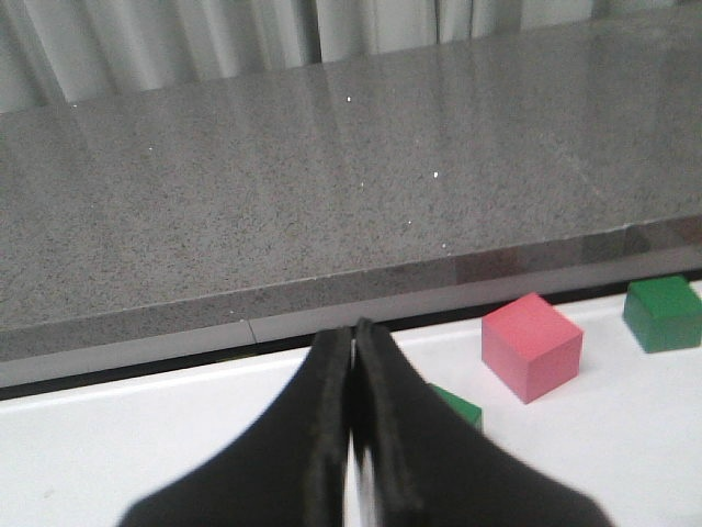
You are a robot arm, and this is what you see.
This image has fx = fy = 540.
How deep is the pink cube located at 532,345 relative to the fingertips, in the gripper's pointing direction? 293mm
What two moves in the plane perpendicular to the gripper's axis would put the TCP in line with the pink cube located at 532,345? Right by 155mm; down by 167mm
